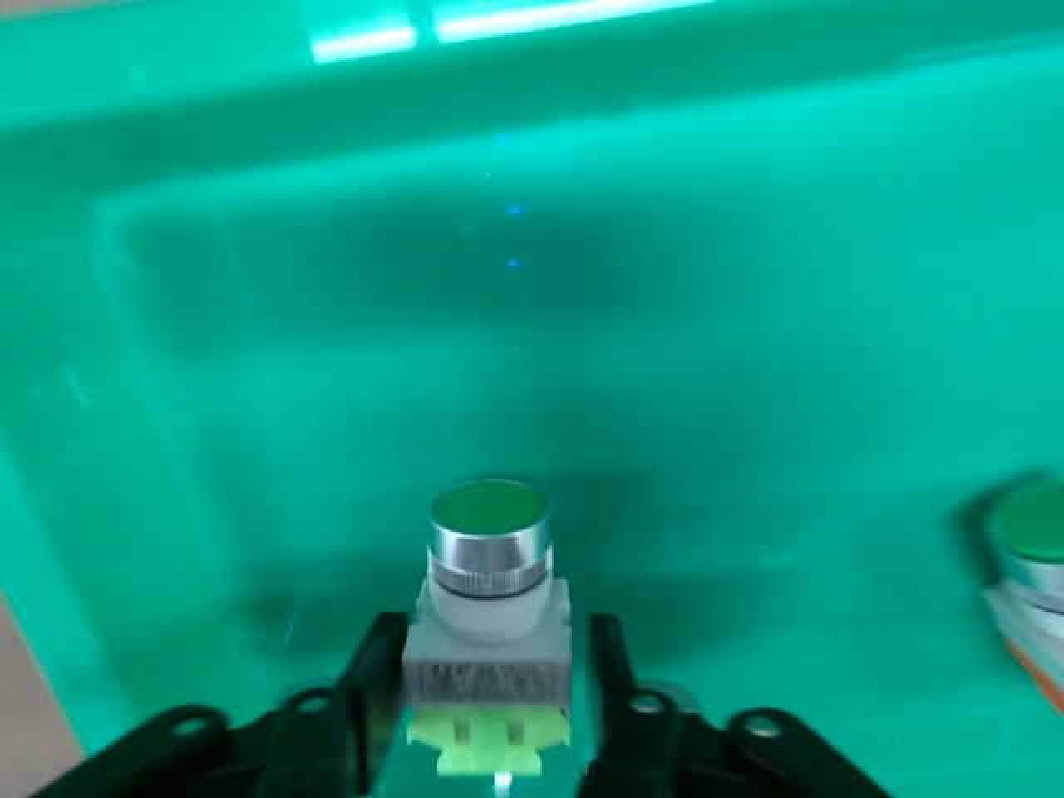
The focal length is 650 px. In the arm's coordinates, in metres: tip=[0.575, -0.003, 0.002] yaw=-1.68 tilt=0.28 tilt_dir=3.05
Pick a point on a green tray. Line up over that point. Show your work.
Green tray: at (333, 333)
Going straight down, the gripper lands at: (496, 649)
Error right in the picture: about -0.032 m
Error up in the picture: about 0.082 m
Picture right, in the arm's axes = (cos(yaw), sin(yaw)) = (cos(-1.68), sin(-1.68)) = (-0.109, -0.994)
Picture up, in the arm's axes = (-sin(yaw), cos(yaw)) = (0.994, -0.109)
Move = error right * picture right + error up * picture up = -0.032 * (-0.109, -0.994) + 0.082 * (0.994, -0.109) = (0.085, 0.023) m
Goal = tip + move = (0.575, -0.003) + (0.085, 0.023) = (0.660, 0.020) m
Distance to move = sqrt(0.085^2 + 0.023^2) = 0.088 m
Already lined up (within 0.02 m)? 0.088 >= 0.02, so no
